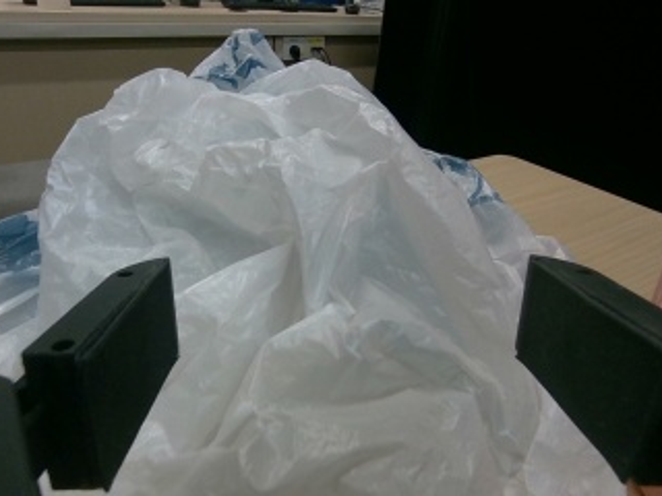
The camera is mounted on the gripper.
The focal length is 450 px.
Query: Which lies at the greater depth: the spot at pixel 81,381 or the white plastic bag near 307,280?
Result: The white plastic bag near 307,280
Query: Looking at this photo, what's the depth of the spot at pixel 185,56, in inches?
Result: About 58.3 inches
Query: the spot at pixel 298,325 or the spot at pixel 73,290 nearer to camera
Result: The spot at pixel 298,325
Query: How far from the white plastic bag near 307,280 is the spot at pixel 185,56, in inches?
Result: About 61.1 inches
